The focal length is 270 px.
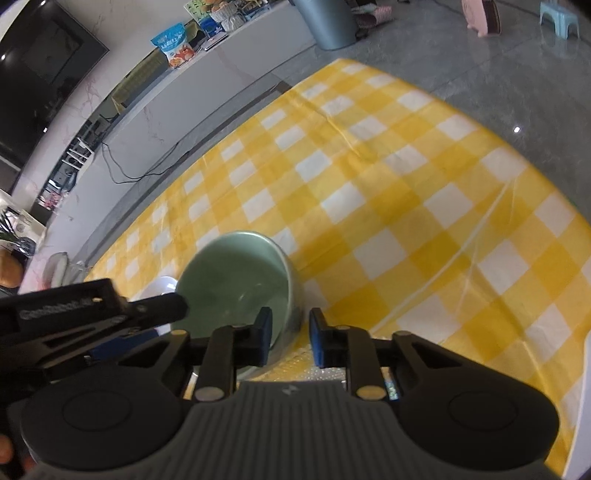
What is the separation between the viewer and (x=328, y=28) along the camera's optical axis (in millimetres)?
1005

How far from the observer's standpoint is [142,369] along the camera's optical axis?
60mm

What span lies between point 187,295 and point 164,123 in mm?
1423

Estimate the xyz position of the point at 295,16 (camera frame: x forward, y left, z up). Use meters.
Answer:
(1.052, -0.025, 1.192)

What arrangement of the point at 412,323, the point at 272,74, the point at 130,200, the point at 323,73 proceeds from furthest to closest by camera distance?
the point at 130,200 → the point at 272,74 → the point at 323,73 → the point at 412,323

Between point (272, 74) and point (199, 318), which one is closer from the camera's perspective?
point (199, 318)

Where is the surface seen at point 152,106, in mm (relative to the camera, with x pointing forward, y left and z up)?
(1161, 710, 732)

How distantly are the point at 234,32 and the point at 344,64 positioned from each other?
1.176 m

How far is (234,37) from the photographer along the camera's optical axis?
1059mm

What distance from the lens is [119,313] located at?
9.6cm

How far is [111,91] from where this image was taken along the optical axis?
1167 mm

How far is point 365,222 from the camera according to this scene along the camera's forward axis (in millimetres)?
199

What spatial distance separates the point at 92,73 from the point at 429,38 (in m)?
1.755

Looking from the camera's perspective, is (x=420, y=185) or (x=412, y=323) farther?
(x=420, y=185)

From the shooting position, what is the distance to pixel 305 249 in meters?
0.214

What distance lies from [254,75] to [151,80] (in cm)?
62.4

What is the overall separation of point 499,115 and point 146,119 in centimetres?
154.5

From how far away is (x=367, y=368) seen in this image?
2.65 inches

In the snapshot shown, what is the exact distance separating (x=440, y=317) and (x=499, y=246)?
6.3 centimetres

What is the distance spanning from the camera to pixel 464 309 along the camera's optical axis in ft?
0.466

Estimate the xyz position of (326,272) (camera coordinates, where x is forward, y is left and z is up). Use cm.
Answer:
(19.8, -2.6, -1.7)

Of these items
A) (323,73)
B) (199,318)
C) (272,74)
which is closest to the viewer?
(199,318)

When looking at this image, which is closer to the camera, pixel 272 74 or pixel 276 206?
pixel 276 206
